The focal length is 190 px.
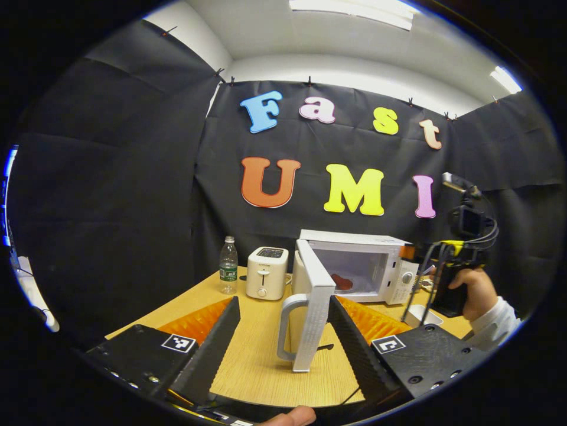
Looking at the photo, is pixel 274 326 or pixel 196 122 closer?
pixel 274 326

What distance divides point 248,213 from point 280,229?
177mm

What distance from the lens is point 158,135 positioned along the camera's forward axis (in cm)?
62.3

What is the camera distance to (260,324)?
0.39 m

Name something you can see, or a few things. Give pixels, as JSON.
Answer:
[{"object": "table", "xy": [256, 366]}, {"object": "open door", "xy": [312, 307]}]

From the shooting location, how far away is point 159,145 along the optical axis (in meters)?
0.64

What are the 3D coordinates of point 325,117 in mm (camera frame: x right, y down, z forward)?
(238, -633, 954)

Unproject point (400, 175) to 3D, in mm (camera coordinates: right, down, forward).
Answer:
(654, -243, 900)

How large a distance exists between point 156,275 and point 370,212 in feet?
3.58

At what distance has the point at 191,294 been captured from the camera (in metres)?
0.48

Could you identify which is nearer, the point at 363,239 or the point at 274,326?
the point at 274,326

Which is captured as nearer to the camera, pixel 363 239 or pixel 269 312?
pixel 269 312

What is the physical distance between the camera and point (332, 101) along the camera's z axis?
3.122ft

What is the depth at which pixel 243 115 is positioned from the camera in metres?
0.95

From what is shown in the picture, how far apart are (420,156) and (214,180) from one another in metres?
1.19

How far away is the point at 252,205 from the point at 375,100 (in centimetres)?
110.8

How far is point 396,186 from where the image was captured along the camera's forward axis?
0.90 metres

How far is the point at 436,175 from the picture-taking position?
854 mm
